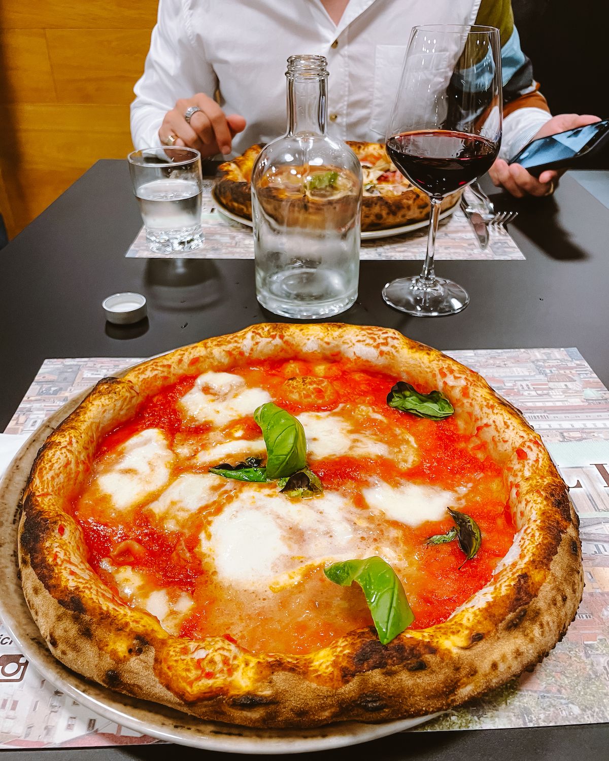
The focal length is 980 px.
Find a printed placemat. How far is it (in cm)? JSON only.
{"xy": [393, 246], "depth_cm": 96.1}
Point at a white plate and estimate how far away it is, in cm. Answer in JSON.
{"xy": [365, 234], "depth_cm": 94.8}
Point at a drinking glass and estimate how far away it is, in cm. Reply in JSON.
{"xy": [444, 139], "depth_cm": 77.5}
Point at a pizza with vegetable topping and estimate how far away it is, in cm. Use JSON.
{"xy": [301, 532], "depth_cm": 59.8}
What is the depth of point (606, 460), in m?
0.685
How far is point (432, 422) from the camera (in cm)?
67.9
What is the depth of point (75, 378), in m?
0.764
